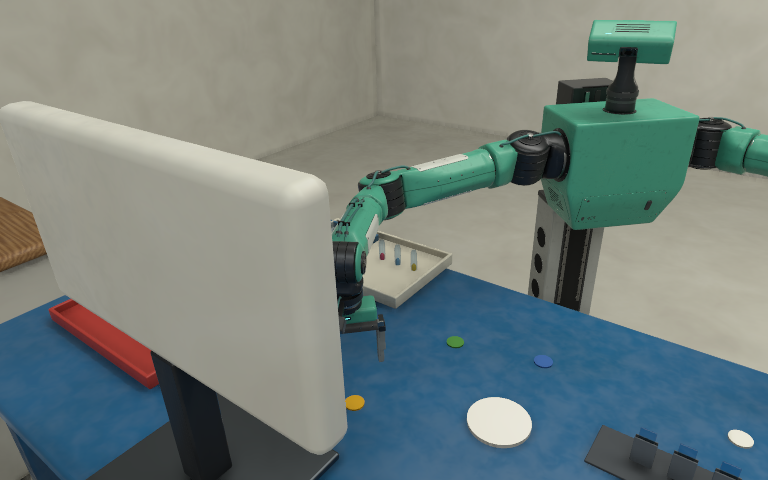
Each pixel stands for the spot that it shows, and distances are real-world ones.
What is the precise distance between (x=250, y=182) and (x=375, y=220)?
575mm

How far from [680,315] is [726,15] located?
8.783 ft

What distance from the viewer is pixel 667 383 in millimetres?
1115

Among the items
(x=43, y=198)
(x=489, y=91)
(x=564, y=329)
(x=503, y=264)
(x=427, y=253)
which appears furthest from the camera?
(x=489, y=91)

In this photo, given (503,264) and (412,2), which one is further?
(412,2)

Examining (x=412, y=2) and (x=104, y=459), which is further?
(x=412, y=2)

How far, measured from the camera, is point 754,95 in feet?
13.70

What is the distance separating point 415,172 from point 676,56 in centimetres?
408.5

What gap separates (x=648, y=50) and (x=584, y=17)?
154.49 inches

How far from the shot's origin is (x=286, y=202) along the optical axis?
1.595 feet

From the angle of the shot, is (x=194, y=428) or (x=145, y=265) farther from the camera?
(x=194, y=428)

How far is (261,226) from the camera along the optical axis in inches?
20.30

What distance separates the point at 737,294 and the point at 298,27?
13.701 feet

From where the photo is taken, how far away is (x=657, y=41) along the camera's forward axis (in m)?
1.21

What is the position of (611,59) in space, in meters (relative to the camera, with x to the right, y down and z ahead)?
(0.536, -0.425, 1.287)

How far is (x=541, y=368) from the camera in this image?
1.17 m

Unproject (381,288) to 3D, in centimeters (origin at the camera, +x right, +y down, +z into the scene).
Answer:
(-0.7, 12.8, 144.0)

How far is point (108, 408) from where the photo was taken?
1.10 m

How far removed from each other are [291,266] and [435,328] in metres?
0.84

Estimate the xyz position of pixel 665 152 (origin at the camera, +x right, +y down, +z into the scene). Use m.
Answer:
(0.702, -0.218, 1.361)

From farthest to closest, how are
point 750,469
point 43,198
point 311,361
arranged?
point 750,469 > point 43,198 > point 311,361

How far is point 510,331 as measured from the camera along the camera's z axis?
1284 mm

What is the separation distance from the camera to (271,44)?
493.6 centimetres
